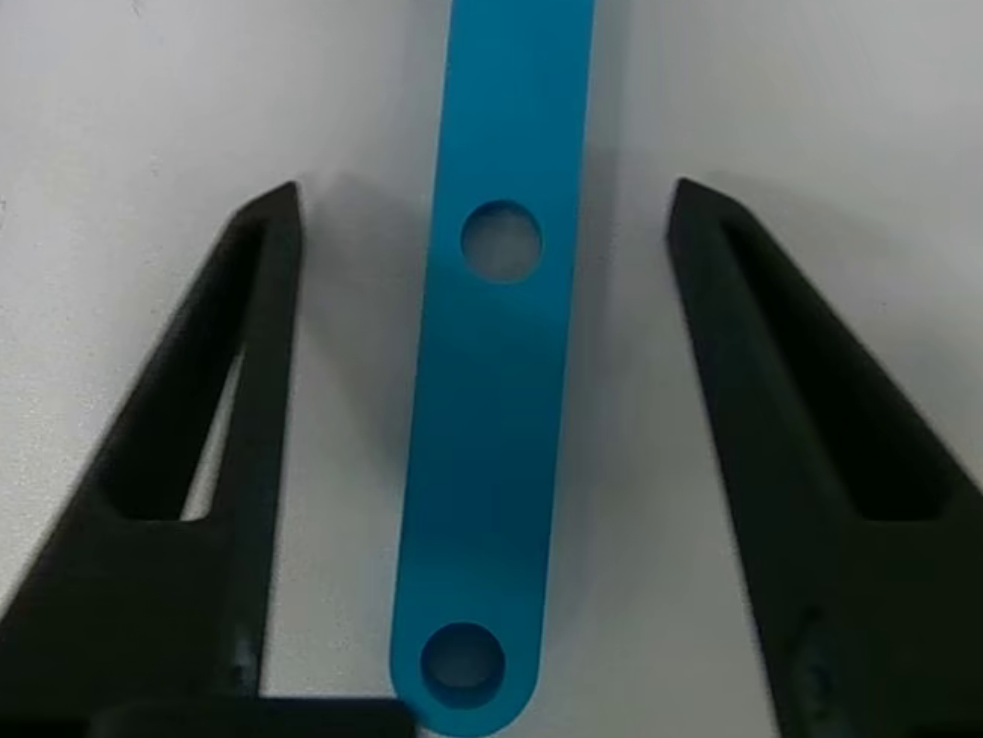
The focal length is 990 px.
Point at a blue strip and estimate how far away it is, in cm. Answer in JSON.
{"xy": [498, 285], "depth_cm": 11.3}
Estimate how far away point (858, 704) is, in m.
0.08
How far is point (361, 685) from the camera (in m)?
0.12
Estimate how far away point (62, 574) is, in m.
0.08
